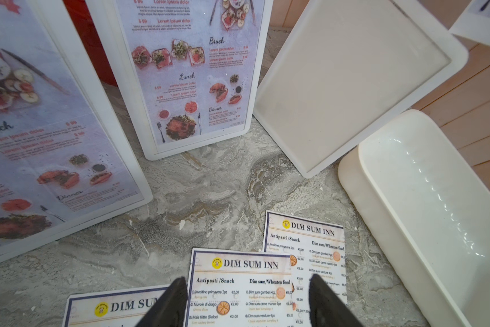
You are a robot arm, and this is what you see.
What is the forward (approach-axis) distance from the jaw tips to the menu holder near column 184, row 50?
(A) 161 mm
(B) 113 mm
(A) 161 mm
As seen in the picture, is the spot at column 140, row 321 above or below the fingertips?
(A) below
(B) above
(A) below
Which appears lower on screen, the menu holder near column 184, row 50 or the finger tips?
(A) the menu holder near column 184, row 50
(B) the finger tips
(B) the finger tips
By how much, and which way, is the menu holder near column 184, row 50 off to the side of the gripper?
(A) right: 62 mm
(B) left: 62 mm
(B) left: 62 mm
